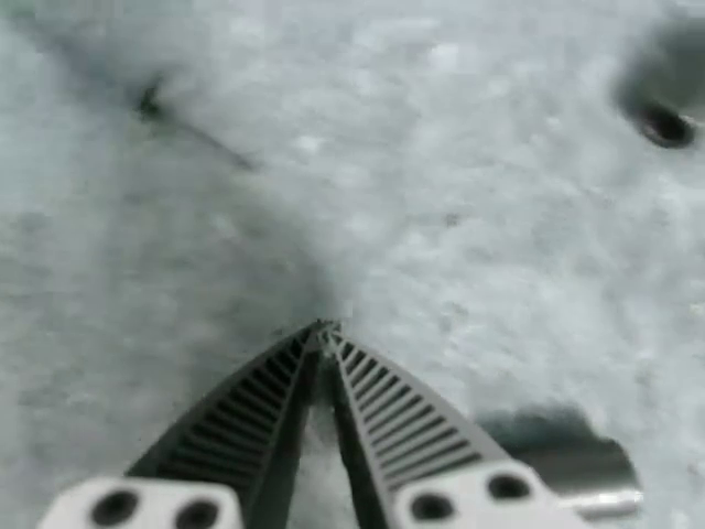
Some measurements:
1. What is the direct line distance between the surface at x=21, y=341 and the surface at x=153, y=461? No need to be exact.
approx. 3 inches
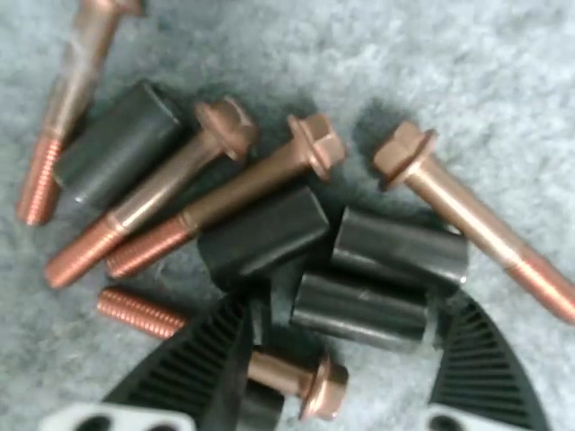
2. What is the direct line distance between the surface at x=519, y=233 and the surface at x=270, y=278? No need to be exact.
approx. 3 inches
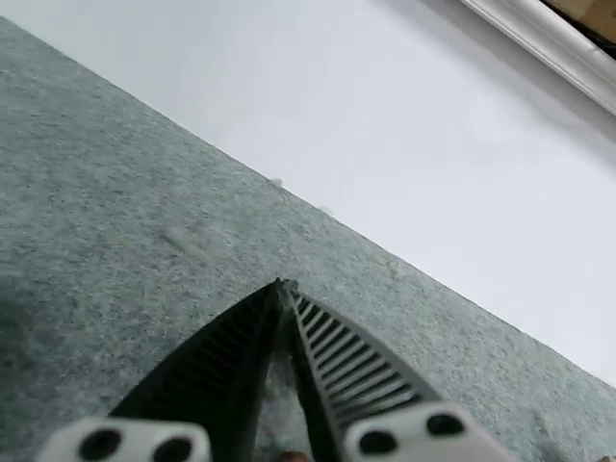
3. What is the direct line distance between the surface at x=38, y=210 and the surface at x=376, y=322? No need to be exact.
approx. 10 inches
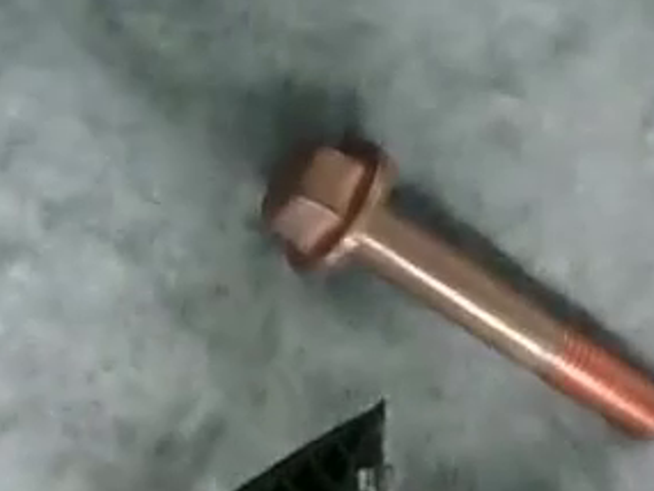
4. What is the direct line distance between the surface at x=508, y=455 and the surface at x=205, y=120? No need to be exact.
approx. 3 inches
